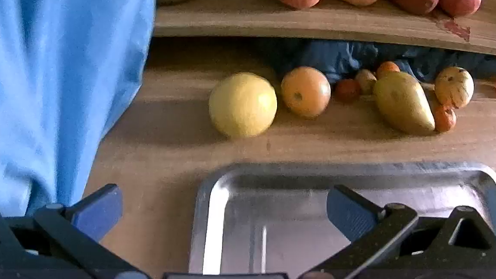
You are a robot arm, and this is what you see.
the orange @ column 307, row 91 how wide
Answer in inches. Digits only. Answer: 1.8
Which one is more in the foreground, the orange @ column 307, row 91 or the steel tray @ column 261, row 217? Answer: steel tray
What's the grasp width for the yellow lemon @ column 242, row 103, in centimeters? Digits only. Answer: 6.0
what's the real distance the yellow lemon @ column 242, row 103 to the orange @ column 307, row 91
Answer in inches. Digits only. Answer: 2.5
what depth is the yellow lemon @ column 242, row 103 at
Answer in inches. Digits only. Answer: 10.3
